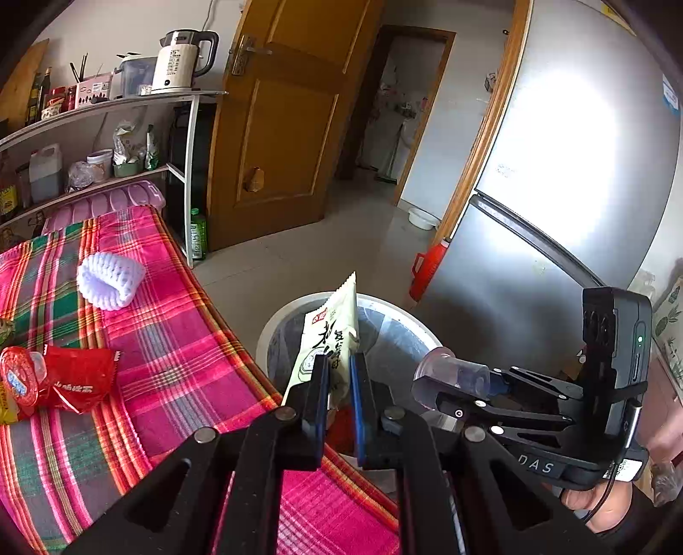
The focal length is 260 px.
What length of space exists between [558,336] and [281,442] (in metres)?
0.703

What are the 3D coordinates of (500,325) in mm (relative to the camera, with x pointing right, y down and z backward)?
(425, 84, -590)

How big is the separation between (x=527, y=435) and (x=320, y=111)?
1.413 meters

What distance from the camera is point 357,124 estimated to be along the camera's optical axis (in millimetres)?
2381

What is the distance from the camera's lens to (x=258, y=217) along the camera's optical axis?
123.5 centimetres

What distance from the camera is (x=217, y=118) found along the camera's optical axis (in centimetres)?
75.6

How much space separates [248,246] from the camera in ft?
4.081

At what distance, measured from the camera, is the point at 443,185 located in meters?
2.063

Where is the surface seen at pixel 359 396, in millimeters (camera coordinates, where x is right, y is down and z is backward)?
(8, 36, -87)

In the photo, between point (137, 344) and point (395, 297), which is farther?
point (395, 297)

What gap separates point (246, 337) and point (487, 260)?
766 millimetres

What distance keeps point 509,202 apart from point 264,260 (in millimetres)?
1023

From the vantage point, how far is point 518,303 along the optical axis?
54.0cm

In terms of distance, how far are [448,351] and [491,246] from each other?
1.646 ft

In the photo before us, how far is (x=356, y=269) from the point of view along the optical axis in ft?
4.401

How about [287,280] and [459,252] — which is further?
[287,280]

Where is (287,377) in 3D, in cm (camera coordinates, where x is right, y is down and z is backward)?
(-7.2, 12.2, -36.3)

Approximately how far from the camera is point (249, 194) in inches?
43.63

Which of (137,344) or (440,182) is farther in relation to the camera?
(440,182)

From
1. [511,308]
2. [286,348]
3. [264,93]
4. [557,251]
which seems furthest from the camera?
[264,93]

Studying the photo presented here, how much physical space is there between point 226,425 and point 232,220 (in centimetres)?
113.8

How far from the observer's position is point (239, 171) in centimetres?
99.0

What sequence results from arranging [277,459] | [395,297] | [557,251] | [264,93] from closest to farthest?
[277,459], [557,251], [264,93], [395,297]
